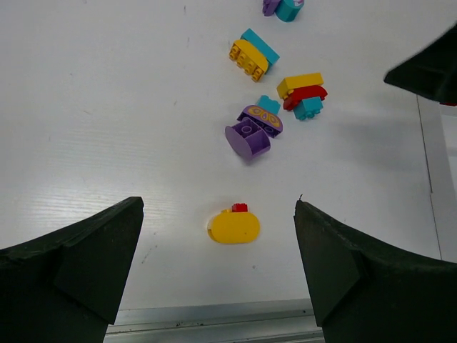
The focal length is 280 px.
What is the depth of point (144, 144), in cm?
37.6
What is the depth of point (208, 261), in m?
0.368
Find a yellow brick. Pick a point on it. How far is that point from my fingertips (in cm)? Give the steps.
Where the fingertips would meet: pixel (217, 205), depth: about 14.9 cm
Yellow brick: pixel (293, 82), depth: about 41.7 cm
Ahead = object depth - fingertip depth = 41.7 - 14.9 = 26.8 cm
Right of the fingertips: about 10.2 cm
Down from the fingertips: about -15.3 cm
Distance = sqrt(ahead^2 + right^2 + down^2) = sqrt(26.8^2 + 10.2^2 + (-15.3)^2) = 32.5 cm
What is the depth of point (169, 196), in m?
0.371
